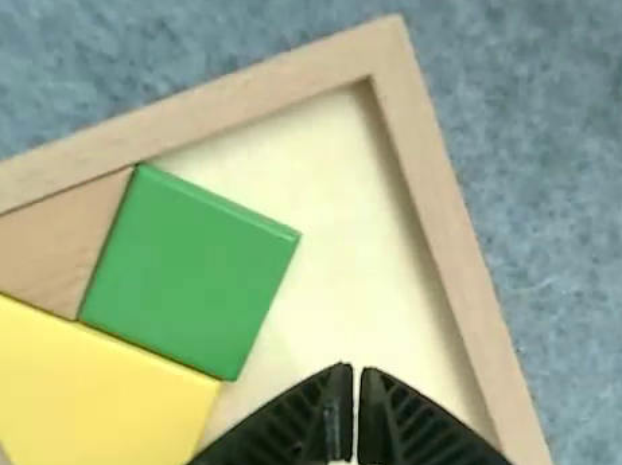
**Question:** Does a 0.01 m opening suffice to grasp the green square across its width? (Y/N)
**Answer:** N

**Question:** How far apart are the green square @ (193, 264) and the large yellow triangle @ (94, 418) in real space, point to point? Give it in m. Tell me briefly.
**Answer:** Looks like 0.041 m.

